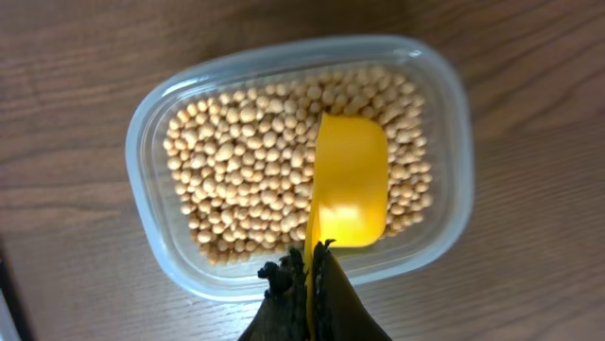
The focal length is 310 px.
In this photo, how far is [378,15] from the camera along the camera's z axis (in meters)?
0.201

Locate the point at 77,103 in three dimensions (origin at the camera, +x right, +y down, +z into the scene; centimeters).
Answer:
(-14.9, -4.4, 20.4)

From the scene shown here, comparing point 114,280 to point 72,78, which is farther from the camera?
point 114,280

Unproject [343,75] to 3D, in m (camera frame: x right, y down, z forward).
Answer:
(0.023, -0.048, 0.157)

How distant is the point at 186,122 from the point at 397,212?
0.122m

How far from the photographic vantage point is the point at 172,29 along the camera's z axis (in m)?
0.198

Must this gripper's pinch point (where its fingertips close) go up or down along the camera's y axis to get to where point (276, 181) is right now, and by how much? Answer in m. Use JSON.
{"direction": "up", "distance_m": 0.028}

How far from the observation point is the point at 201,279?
0.157 metres

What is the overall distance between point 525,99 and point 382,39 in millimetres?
147

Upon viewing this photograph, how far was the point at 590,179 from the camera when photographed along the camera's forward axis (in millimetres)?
231

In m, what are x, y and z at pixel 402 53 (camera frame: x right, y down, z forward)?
(0.047, -0.052, 0.139)

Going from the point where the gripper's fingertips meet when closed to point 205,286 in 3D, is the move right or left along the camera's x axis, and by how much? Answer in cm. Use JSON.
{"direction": "left", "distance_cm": 4.8}

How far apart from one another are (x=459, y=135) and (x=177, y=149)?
0.139 meters

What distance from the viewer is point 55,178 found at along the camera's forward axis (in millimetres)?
213

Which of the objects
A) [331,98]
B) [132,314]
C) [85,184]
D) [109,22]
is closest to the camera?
[331,98]

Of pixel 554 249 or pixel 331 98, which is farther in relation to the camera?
pixel 554 249

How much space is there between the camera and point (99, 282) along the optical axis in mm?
231

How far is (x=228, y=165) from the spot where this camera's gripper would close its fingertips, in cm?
8.3

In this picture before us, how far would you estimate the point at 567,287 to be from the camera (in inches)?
9.80

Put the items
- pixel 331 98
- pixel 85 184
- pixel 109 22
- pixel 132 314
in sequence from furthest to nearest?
pixel 132 314
pixel 85 184
pixel 109 22
pixel 331 98

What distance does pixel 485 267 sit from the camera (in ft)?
0.795

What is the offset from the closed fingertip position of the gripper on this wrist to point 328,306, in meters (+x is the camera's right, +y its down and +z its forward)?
(0.006, -0.006, -0.030)

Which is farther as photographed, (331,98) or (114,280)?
(114,280)

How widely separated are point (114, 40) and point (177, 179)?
11.3 cm

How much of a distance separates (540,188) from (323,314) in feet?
0.804

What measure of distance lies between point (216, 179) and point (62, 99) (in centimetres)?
13.2

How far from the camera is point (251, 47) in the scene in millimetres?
202
